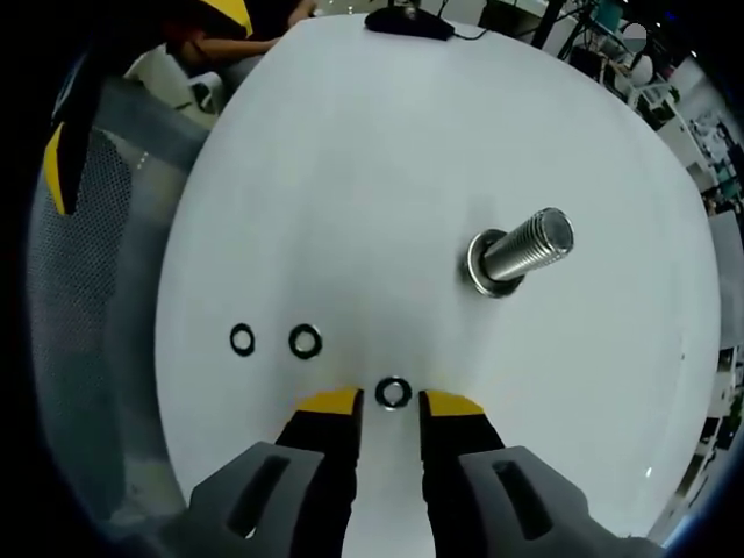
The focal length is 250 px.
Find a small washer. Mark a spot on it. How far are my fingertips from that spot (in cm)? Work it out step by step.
Where the fingertips would meet: pixel (388, 396), depth ≈ 12.5 cm
Small washer: pixel (394, 392), depth ≈ 12.4 cm
Forward = object depth - fingertip depth = 12.4 - 12.5 = -0.1 cm
Right of the fingertips ≈ 0.3 cm
Down from the fingertips ≈ -0.4 cm
Distance = sqrt(forward^2 + right^2 + down^2) = sqrt((-0.1)^2 + 0.3^2 + (-0.4)^2) = 0.5 cm
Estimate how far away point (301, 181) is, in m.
0.143
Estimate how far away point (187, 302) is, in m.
0.130
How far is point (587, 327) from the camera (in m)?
0.129
